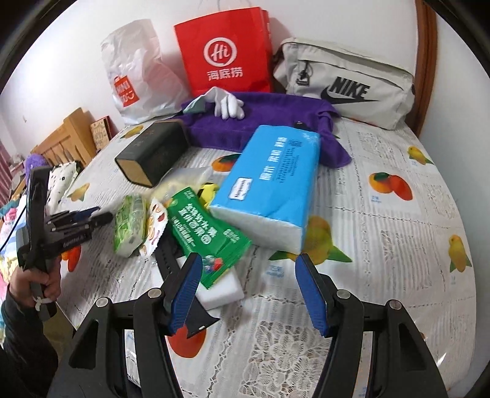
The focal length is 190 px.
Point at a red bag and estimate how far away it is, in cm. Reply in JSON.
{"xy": [227, 52], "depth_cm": 34.9}
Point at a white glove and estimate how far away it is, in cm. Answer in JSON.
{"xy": [225, 103], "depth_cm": 36.8}
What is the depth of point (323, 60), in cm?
29.8
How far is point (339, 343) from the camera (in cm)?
4.7
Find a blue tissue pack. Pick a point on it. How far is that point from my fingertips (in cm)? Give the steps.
Where the fingertips would meet: at (250, 260), depth ≈ 12.9 cm
Blue tissue pack: at (269, 187), depth ≈ 17.2 cm
Forward = object depth − fingertip depth = 17.2 − 12.9 = 4.3 cm
Right of the fingertips ≈ 1.8 cm
Down from the fingertips ≈ -5.6 cm
Total distance = √(forward² + right² + down²) = √(4.3² + 1.8² + (-5.6)²) = 7.3 cm
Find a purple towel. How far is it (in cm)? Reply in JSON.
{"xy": [269, 116], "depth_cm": 38.0}
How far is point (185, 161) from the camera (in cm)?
31.5
